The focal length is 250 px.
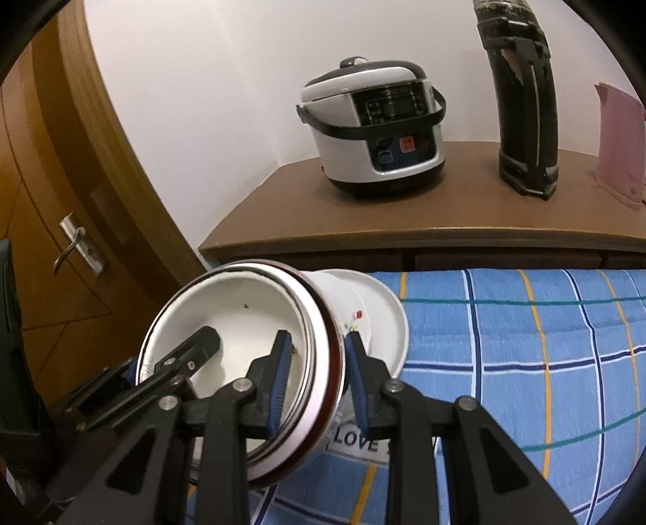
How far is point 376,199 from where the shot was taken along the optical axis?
1.185 ft

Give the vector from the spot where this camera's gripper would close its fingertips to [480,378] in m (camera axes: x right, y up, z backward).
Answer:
(0.146, -0.054, -0.043)

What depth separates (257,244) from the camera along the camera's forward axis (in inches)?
15.15

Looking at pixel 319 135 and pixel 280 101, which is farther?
pixel 280 101

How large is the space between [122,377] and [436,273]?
324 millimetres

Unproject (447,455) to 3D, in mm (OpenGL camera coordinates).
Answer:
(43, -58, -56)

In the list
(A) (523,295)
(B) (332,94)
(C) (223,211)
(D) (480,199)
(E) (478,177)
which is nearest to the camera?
(A) (523,295)

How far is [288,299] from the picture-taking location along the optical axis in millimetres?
118

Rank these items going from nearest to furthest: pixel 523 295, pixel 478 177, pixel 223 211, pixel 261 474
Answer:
1. pixel 261 474
2. pixel 523 295
3. pixel 478 177
4. pixel 223 211

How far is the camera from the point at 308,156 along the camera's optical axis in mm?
653

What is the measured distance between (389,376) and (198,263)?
435 millimetres

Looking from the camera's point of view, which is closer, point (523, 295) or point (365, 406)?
point (365, 406)

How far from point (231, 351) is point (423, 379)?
0.540ft

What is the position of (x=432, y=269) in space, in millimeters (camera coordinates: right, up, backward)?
(159, 10, -310)

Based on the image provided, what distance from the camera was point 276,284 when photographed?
0.123 meters

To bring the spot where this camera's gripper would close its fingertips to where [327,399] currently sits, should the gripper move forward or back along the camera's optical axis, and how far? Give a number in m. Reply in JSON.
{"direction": "back", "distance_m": 0.045}

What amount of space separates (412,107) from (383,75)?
0.192 feet

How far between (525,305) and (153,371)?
0.337 m

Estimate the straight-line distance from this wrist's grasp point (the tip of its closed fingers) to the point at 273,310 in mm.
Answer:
33

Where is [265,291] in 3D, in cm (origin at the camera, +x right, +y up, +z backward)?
(-2.8, -0.8, -13.5)

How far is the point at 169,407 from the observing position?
0.063m

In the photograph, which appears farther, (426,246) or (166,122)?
(166,122)

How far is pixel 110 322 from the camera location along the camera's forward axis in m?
0.417

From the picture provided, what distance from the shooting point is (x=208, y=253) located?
441 mm

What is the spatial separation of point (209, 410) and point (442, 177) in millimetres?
439

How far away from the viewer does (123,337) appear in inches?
17.60

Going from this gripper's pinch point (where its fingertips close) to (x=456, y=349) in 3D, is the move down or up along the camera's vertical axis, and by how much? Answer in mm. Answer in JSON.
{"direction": "down", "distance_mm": 32}
